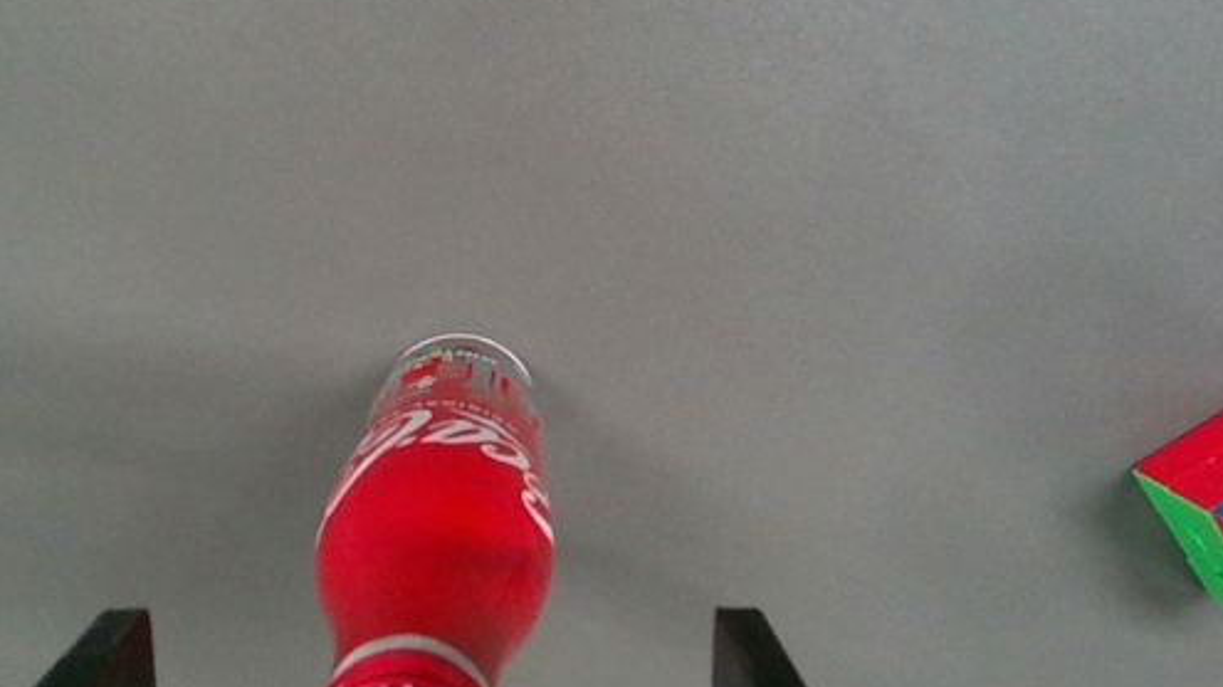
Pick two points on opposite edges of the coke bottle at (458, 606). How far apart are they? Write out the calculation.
Physical span ≈ 4.4 cm
Endpoints: (321, 598), (538, 612)
Span in pixels = √((538 - 321)² + (612 - 598)²) = 217 px
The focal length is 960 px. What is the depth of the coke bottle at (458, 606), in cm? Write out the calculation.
Depth = focal length × physical span / span in pixels = 960 × 4.4 / 217 = 19.5 cm
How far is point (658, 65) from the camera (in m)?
0.293
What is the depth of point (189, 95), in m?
0.298
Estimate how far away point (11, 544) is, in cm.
32.6
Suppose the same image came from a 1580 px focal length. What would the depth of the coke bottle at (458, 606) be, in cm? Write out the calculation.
Depth = focal length × physical span / span in pixels = 1580 × 4.4 / 217 = 32.0 cm
